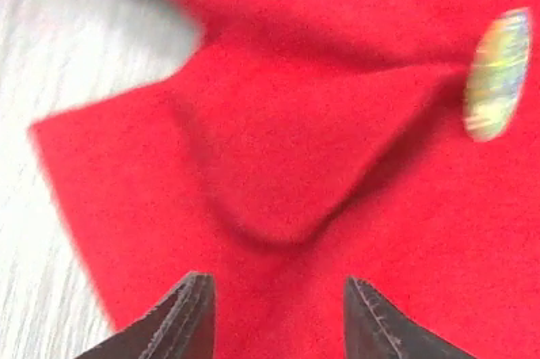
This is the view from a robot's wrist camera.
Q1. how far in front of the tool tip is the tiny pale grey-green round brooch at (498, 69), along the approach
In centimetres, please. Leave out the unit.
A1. 11.8

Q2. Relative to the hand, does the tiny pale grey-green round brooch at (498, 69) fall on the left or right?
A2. right

